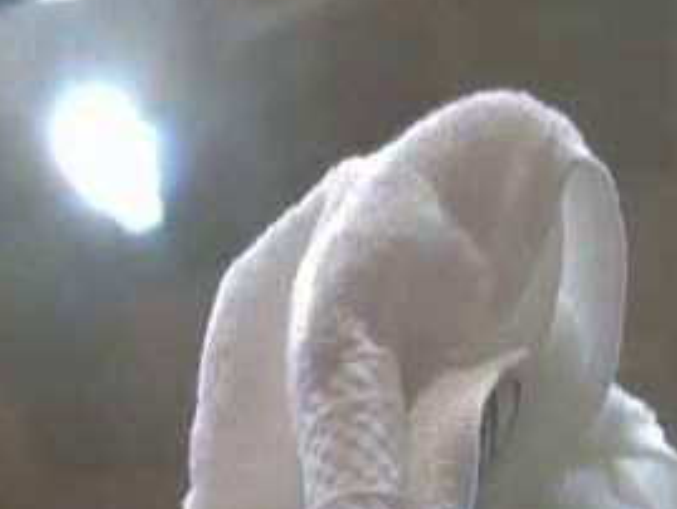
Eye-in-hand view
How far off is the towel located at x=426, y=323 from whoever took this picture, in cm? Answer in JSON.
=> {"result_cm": 19.0}
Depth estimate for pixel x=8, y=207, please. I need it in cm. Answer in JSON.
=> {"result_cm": 120.8}
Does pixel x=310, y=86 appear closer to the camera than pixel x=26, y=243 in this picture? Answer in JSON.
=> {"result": true}
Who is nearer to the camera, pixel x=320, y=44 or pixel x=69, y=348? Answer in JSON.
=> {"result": "pixel x=320, y=44"}
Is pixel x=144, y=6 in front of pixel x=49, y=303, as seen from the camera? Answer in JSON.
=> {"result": true}
